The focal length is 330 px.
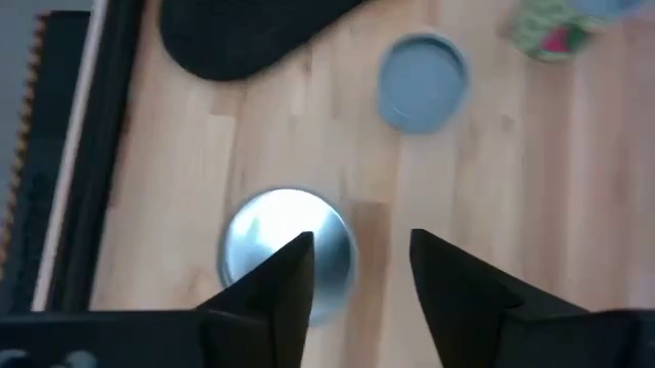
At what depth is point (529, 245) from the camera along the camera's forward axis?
244 mm

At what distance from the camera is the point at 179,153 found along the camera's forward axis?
0.879 ft

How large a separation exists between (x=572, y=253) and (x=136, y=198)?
1.109 feet

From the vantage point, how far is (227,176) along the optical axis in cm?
26.4

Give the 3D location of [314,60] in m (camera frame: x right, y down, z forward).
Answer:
(-0.013, -0.104, 0.271)

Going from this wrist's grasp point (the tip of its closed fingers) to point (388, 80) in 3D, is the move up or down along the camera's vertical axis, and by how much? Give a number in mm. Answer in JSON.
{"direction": "up", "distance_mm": 95}

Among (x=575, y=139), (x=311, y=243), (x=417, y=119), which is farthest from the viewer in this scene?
(x=575, y=139)

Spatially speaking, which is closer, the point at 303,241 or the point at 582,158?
the point at 303,241

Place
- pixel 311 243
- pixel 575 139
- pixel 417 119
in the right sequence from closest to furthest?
1. pixel 311 243
2. pixel 417 119
3. pixel 575 139

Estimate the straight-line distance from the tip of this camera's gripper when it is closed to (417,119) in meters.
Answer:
0.147

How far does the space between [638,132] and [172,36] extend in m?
0.370

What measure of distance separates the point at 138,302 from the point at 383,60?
25.9cm

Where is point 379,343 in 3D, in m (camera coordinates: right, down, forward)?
(0.036, 0.115, 0.243)

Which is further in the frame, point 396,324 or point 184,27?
point 184,27

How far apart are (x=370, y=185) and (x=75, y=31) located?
11.58 inches

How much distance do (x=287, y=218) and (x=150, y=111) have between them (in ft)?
0.478

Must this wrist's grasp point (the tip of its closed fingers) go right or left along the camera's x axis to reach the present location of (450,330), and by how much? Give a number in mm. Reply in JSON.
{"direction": "right", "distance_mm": 18}

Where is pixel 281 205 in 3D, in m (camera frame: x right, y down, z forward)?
(-0.038, 0.014, 0.255)

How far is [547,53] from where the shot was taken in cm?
25.3

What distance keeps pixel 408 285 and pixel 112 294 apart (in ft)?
0.755

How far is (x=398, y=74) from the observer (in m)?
0.237

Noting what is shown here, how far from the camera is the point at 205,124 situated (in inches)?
10.62

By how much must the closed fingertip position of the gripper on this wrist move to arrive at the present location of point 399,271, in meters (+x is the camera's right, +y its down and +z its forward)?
(0.041, 0.044, 0.138)

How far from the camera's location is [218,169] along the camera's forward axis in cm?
26.5

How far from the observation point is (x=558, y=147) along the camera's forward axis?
0.251 metres

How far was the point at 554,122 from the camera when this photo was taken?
25.4cm

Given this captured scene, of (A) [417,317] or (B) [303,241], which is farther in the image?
(A) [417,317]
